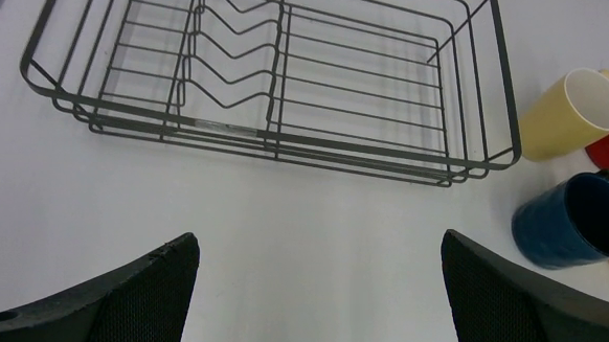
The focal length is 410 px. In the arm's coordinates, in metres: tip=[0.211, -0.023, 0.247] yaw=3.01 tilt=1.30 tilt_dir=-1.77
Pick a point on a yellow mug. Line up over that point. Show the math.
Yellow mug: at (564, 116)
Spot straight below the gripper: (250, 315)
Gap right in the picture: about 0.313 m
Gap up in the picture: about 0.205 m
Picture right, in the arm's axes = (cos(yaw), sin(yaw)) = (cos(3.01), sin(3.01)) = (-0.991, 0.131)
Picture up, in the arm's axes = (-sin(yaw), cos(yaw)) = (-0.131, -0.991)
Move = gap right * picture right + gap up * picture up = 0.313 * (-0.991, 0.131) + 0.205 * (-0.131, -0.991) = (-0.337, -0.162) m
Goal = tip + move = (0.211, -0.023) + (-0.337, -0.162) = (-0.126, -0.185) m
Length of the move = sqrt((-0.337)^2 + (-0.162)^2) = 0.374 m
Lined up before the move (within 0.02 m)? 0.374 >= 0.02, so no
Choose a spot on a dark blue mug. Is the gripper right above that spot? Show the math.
Dark blue mug: at (588, 212)
Spot straight below the gripper: (250, 315)
Gap right in the picture: about 0.360 m
Gap up in the picture: about 0.114 m
Picture right, in the arm's axes = (cos(yaw), sin(yaw)) = (cos(3.01), sin(3.01)) = (-0.991, 0.131)
Picture up, in the arm's axes = (-sin(yaw), cos(yaw)) = (-0.131, -0.991)
Move = gap right * picture right + gap up * picture up = 0.360 * (-0.991, 0.131) + 0.114 * (-0.131, -0.991) = (-0.372, -0.066) m
Goal = tip + move = (0.211, -0.023) + (-0.372, -0.066) = (-0.161, -0.089) m
Length of the move = sqrt((-0.372)^2 + (-0.066)^2) = 0.378 m
Lined up (within 0.02 m)? 0.378 >= 0.02, so no
